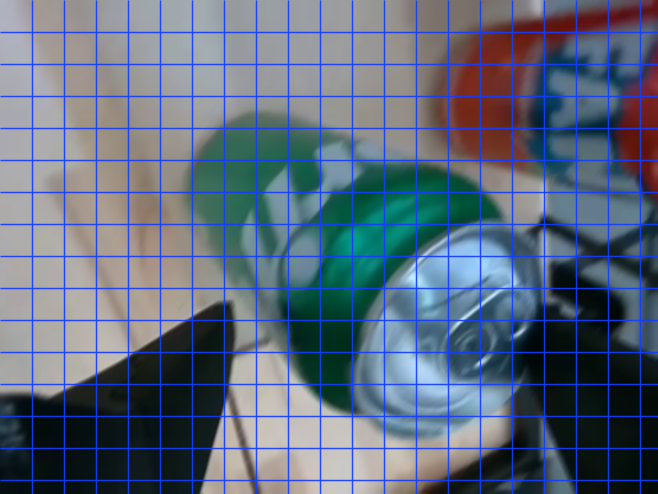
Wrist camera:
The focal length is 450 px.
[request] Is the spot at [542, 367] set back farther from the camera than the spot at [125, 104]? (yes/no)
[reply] No.
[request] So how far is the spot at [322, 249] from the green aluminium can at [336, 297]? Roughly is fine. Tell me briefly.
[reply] About 10 millimetres, straight-line.
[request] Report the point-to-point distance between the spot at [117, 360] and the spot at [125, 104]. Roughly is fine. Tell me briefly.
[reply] Estimated: 135 millimetres.
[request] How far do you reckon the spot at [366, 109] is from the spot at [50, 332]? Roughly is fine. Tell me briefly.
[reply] Around 193 millimetres, point to point.
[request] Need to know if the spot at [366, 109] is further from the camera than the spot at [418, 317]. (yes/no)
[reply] Yes.
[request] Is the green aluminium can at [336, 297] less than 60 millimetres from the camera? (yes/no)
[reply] No.
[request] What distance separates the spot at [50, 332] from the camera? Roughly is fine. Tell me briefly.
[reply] About 227 millimetres.
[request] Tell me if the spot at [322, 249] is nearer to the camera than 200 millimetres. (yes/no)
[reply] Yes.
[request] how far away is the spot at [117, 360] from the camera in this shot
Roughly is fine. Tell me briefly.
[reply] 244 millimetres, roughly.
